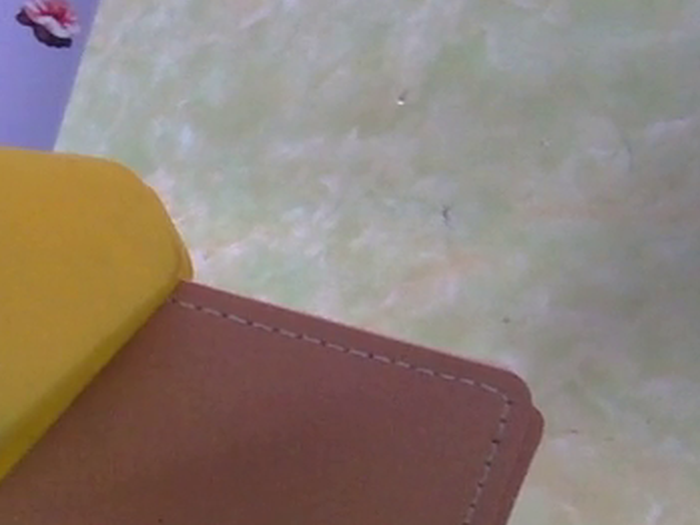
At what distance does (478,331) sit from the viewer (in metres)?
0.281

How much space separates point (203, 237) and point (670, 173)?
225 millimetres

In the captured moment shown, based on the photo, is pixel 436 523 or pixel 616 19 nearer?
pixel 436 523

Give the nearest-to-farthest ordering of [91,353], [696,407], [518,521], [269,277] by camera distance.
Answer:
[91,353], [696,407], [518,521], [269,277]

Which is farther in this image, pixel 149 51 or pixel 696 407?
pixel 149 51

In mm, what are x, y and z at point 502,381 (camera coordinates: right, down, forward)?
(18, 14, 91)

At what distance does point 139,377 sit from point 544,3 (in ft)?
0.865

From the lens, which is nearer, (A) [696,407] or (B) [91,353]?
(B) [91,353]

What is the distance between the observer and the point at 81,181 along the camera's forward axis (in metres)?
0.086

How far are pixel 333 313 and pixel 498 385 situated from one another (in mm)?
236

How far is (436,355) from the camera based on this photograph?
9.1 centimetres

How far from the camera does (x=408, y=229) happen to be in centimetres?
31.5

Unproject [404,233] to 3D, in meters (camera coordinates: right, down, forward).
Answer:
(0.022, -0.011, 0.316)

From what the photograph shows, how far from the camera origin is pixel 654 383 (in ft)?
0.778

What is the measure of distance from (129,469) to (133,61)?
0.429m

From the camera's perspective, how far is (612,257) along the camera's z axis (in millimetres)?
259

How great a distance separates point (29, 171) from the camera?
3.26 inches

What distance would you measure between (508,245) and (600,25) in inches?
3.39

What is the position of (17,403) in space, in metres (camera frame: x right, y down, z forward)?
(-0.032, 0.014, 0.075)

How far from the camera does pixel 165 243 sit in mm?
92

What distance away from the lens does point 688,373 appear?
232 millimetres

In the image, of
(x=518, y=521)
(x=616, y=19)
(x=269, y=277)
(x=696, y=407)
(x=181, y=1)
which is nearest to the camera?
(x=696, y=407)

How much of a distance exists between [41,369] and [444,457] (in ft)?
0.147
